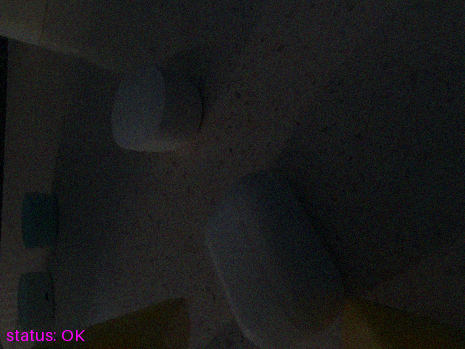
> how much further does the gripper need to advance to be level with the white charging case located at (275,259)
~1.2 cm
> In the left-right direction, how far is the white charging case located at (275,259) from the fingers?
0.3 cm right
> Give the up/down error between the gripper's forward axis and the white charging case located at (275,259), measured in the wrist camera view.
1.1 cm up
